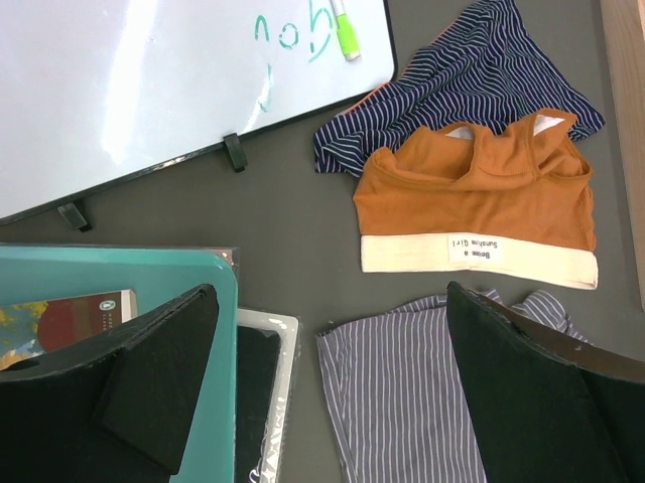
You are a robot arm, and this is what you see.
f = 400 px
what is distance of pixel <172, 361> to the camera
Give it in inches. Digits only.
4.3
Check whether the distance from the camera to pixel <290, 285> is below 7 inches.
No
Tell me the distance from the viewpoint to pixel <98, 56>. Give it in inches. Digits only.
11.6
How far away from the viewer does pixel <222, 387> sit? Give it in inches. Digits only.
12.5
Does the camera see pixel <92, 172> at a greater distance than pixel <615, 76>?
No
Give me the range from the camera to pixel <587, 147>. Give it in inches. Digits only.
18.8
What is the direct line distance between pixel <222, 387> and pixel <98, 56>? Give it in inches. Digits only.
10.8
